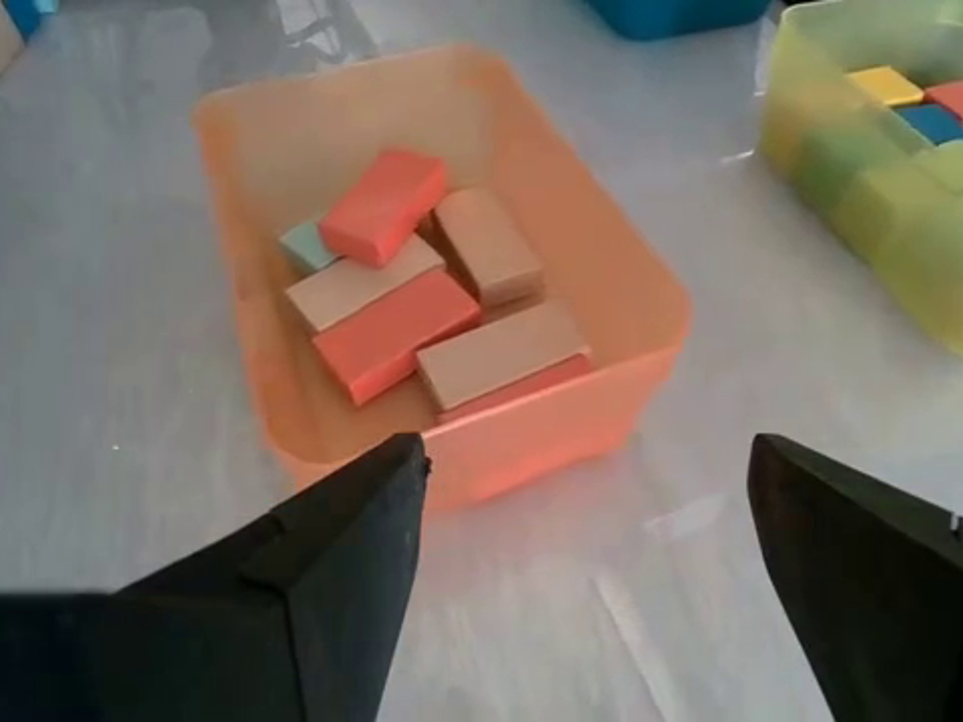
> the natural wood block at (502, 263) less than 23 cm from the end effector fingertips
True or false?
true
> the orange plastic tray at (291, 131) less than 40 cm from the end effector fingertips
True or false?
true
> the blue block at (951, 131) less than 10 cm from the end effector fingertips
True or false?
false
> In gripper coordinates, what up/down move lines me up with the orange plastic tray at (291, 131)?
4.9 cm up
